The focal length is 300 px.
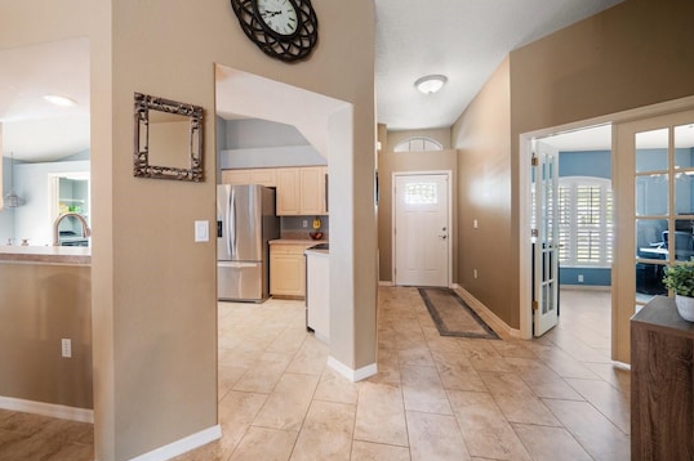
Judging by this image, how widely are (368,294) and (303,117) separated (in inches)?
62.5

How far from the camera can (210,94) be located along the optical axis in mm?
1567

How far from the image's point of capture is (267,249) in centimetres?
465

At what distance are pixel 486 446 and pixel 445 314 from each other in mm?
2304

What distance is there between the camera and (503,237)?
11.4 ft

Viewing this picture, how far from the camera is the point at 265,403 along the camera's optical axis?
79.2 inches

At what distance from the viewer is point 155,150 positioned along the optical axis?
1.41 m

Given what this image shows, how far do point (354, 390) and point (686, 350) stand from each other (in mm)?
1733

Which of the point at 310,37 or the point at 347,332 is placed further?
the point at 347,332

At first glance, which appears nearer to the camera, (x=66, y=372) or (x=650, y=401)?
(x=650, y=401)

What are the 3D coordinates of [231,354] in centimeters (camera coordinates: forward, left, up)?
(272, 109, -115)

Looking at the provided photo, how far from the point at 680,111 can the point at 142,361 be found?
3.80 m

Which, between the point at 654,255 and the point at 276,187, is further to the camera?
the point at 276,187

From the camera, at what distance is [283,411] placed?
1937mm

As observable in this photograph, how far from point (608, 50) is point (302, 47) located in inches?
97.5

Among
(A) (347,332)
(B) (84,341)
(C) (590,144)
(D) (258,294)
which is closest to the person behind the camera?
(B) (84,341)

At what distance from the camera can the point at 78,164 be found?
545 cm

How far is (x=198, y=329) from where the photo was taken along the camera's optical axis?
158cm

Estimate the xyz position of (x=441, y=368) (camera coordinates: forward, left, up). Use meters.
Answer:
(2.53, -0.76, -1.13)

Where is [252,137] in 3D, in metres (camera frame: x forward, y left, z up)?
(5.32, 1.79, 1.74)

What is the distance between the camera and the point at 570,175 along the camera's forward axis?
18.4 feet

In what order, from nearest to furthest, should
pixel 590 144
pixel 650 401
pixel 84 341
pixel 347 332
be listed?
1. pixel 650 401
2. pixel 84 341
3. pixel 347 332
4. pixel 590 144

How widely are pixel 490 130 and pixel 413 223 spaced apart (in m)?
2.16
